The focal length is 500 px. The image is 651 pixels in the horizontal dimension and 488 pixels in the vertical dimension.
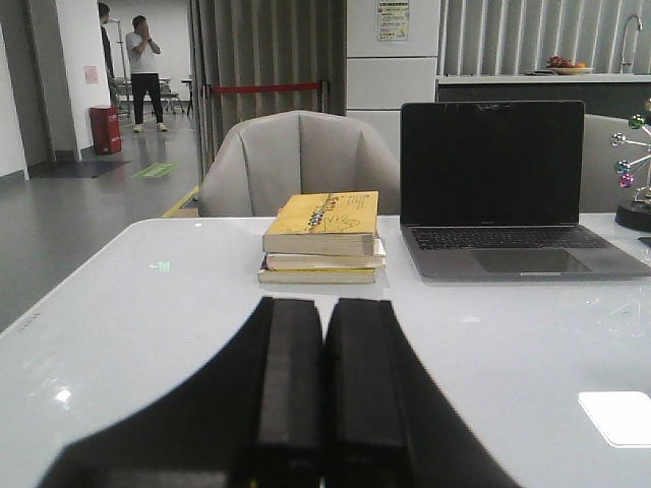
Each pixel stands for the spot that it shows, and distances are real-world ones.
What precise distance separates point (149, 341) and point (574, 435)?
1.308 feet

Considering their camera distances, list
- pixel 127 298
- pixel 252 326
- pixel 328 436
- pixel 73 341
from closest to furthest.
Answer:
pixel 328 436 < pixel 252 326 < pixel 73 341 < pixel 127 298

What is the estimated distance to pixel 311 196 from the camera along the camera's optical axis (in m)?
0.822

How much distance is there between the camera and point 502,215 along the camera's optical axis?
843mm

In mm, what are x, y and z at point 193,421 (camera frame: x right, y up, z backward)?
(-18, -27, -67)

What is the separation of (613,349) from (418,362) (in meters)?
0.494

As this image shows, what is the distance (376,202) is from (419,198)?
4.46 inches

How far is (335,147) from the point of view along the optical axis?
3.893ft

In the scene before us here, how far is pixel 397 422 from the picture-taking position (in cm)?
7.2

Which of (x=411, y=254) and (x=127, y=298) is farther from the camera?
(x=411, y=254)

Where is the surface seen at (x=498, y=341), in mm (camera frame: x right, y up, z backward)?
(175, -122, -510)

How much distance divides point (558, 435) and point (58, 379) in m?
0.427

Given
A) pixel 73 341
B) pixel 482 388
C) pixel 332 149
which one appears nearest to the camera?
pixel 482 388

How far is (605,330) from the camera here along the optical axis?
0.527 metres

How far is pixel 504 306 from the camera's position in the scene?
0.582 meters

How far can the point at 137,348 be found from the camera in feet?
1.665

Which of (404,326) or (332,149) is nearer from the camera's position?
(404,326)

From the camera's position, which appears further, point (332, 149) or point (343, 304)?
point (332, 149)

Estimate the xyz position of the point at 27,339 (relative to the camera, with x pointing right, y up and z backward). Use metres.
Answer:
(-0.313, -0.123, -0.527)

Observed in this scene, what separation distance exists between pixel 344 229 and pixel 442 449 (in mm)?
582

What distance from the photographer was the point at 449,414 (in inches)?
2.98

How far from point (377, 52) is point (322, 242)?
9.152 ft

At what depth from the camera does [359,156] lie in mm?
1184
